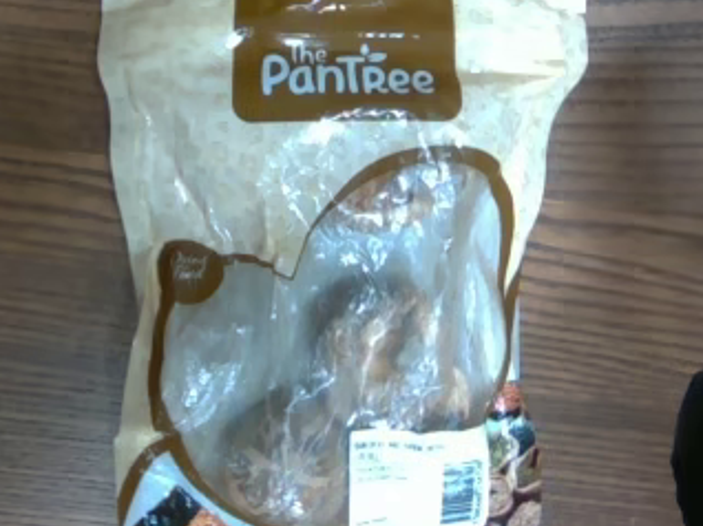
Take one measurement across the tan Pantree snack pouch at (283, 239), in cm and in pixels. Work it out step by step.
Physical size ≈ 13.3 cm
Endpoints: (127, 239), (525, 239)
Size in pixels = 525 − 127 = 398 px
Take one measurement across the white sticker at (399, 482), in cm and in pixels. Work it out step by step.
Physical size ≈ 4.7 cm
Endpoints: (350, 482), (487, 482)
Size in pixels = 487 − 350 = 137 px
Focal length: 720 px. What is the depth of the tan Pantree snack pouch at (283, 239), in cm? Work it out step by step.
Distance from the camera = focal length × physical size ÷ size in pixels = 720 × 13.3 ÷ 398 = 24.1 cm
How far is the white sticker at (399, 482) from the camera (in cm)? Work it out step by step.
Distance from the camera = focal length × physical size ÷ size in pixels = 720 × 4.7 ÷ 137 = 24.7 cm
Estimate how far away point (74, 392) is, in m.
0.255
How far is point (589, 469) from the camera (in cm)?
26.8
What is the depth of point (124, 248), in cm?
24.8
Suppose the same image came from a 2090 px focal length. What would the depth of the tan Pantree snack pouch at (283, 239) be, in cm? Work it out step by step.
Distance from the camera = focal length × physical size ÷ size in pixels = 2090 × 13.3 ÷ 398 = 69.8 cm
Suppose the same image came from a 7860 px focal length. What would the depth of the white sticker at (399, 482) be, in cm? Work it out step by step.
Distance from the camera = focal length × physical size ÷ size in pixels = 7860 × 4.7 ÷ 137 = 269.6 cm
